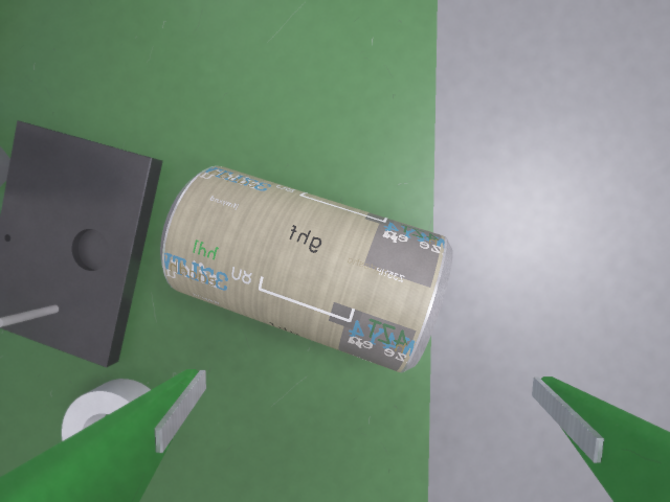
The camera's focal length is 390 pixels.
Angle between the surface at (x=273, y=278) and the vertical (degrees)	83
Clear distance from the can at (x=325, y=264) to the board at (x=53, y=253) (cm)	4.8
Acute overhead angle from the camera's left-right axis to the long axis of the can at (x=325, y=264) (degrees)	18
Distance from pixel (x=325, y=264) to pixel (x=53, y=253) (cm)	18.7
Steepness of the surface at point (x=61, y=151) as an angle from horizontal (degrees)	0
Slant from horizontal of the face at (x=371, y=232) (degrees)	51
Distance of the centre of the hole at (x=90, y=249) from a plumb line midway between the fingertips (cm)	17.7
